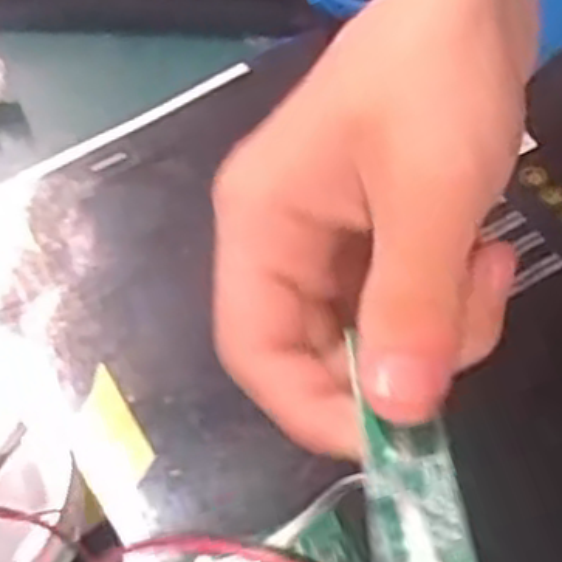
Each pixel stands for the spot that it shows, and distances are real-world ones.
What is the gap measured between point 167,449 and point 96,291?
0.207ft

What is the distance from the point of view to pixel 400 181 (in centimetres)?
22.8

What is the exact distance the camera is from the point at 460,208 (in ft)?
0.755

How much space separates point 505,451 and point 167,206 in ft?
0.466

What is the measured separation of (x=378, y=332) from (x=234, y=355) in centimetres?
3.4

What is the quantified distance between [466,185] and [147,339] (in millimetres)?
149

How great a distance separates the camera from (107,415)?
331mm

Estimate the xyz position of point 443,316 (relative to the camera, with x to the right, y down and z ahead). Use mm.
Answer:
(34, 7, 225)

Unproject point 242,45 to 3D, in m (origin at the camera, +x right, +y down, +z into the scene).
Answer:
(-0.016, -0.096, 0.427)

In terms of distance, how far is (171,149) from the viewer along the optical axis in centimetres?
38.9

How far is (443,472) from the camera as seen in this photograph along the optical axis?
0.222 m

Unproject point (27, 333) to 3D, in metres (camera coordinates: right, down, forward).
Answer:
(-0.084, 0.017, 0.348)

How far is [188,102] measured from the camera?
400 mm

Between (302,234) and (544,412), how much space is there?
0.395 ft

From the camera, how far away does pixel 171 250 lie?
36.4cm

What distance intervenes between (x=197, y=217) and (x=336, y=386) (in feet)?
0.469

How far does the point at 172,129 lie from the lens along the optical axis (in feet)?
1.292

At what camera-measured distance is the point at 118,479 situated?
0.322 m
